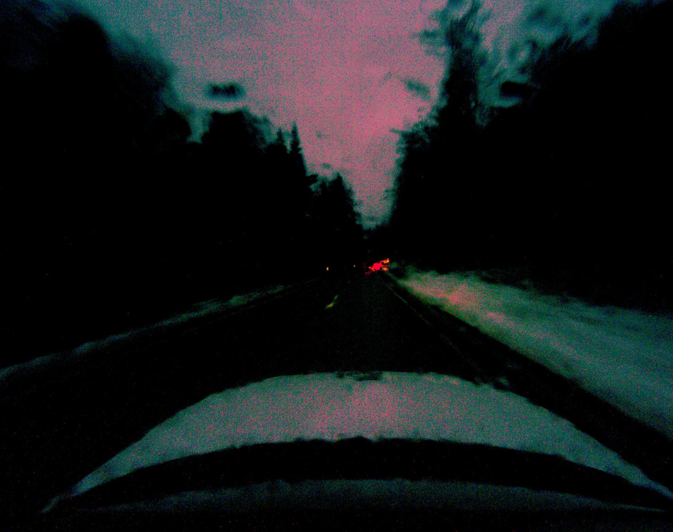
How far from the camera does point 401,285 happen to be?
63.1 ft

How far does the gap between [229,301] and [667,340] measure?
13623 millimetres

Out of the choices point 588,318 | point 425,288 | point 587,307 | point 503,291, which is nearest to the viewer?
point 588,318

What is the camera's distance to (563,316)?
239 inches

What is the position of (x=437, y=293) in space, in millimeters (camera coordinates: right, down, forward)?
(4434, 1217, 12502)

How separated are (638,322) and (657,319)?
28 cm

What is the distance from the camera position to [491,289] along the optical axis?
10.7m

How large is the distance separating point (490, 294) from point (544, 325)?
4.55m

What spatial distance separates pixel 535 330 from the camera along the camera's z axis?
561 cm

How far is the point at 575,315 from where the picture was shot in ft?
19.5

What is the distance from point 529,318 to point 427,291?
7169 mm

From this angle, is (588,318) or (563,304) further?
(563,304)

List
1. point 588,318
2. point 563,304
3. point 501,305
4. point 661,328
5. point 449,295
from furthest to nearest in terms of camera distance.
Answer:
point 449,295, point 501,305, point 563,304, point 588,318, point 661,328

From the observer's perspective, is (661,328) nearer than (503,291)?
Yes

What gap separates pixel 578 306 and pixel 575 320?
0.78m

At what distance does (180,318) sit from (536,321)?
32.7ft

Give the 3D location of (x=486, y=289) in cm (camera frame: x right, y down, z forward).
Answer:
(579, 90, 1084)

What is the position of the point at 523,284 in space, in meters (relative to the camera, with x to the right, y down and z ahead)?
(6.99, 0.68, 10.43)

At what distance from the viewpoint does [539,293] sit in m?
8.36

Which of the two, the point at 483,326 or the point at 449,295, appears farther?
the point at 449,295

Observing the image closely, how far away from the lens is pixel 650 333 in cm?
434

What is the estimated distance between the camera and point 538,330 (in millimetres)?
5578

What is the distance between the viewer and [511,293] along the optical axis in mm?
9460
